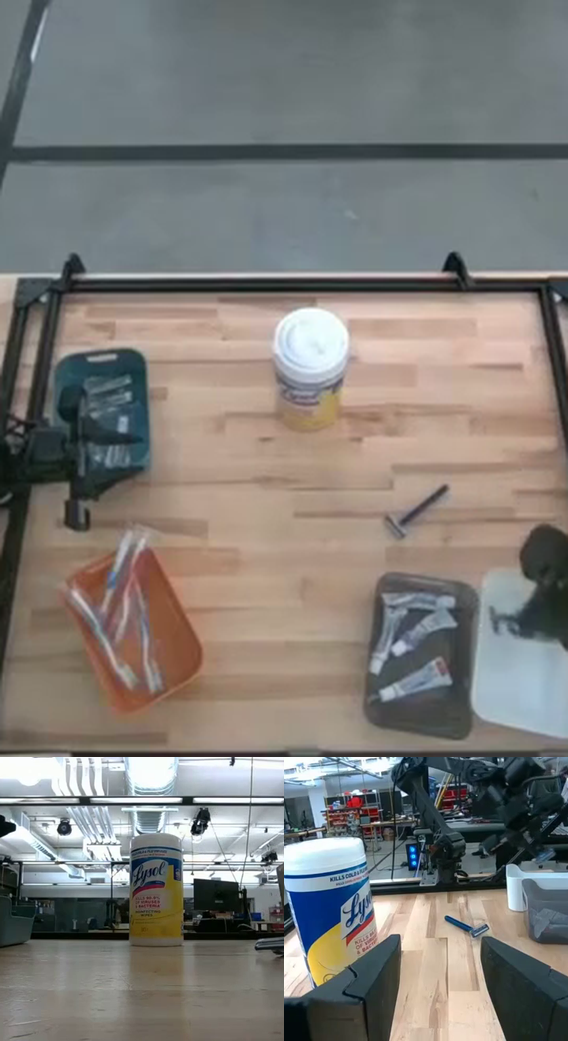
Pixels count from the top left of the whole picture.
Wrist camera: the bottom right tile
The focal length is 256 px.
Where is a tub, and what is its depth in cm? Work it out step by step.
Position in the image: (333, 907)
Endpoints: (293, 918), (371, 900)
Size in the image = sqrt((371 - 293)^2 + (918 - 900)^2) = 80 px
True size ≈ 9.3 cm
Distance = focal length * true size / size in the image = 256 * 9.3 / 80 = 29.8 cm
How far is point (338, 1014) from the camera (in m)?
0.045
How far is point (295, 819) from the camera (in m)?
3.740
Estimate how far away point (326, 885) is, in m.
0.274
